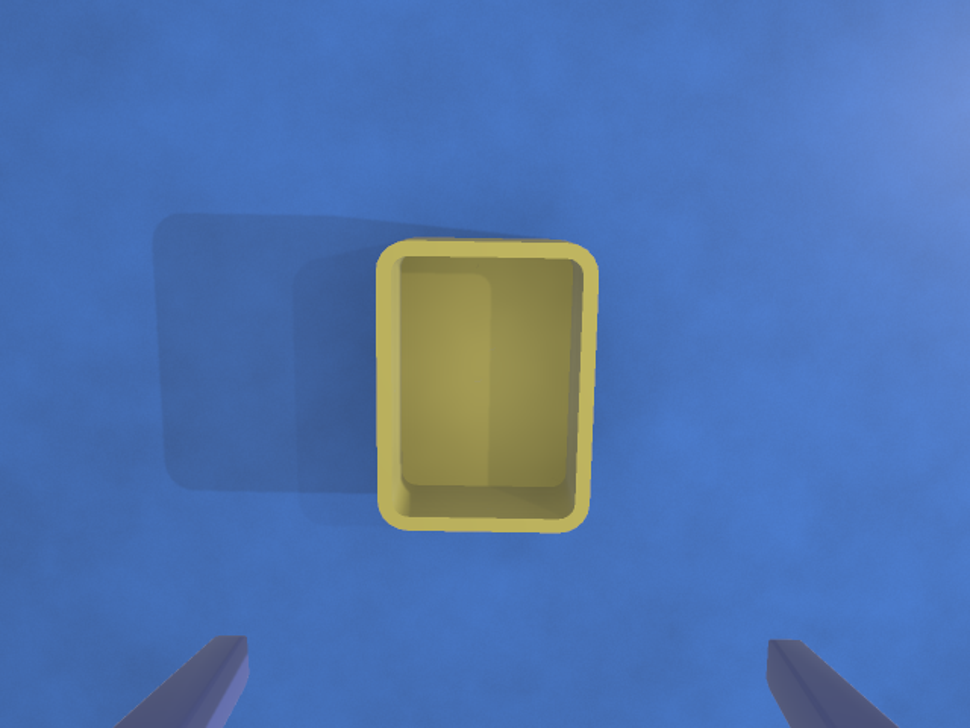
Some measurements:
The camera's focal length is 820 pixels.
Which one, up or down in the camera frame, makes the tool point straight at point (326,254)?
Up.
Identify whether point (326,254) is left or right of the gripper in the image.
Left.
How far off are the gripper fingertips from the tray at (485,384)? (in m)
0.202 m.
